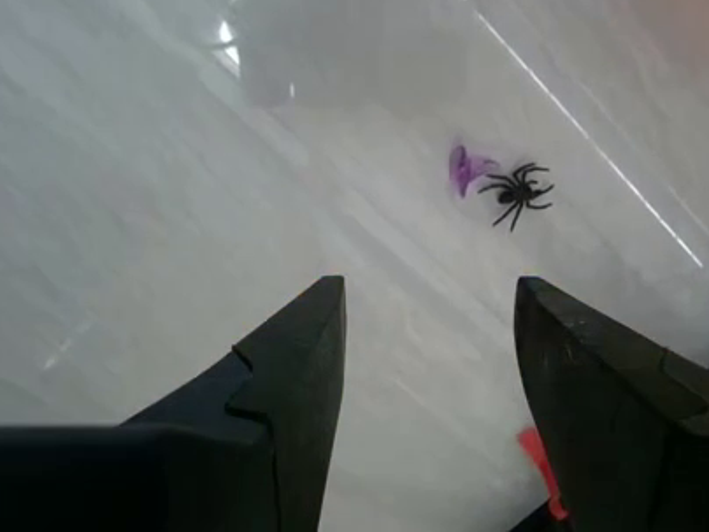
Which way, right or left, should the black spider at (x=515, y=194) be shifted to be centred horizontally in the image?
left

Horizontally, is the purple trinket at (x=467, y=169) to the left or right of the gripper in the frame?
right

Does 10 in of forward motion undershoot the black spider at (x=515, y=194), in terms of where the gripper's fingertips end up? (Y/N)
N

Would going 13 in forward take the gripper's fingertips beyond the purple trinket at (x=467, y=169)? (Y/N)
Y

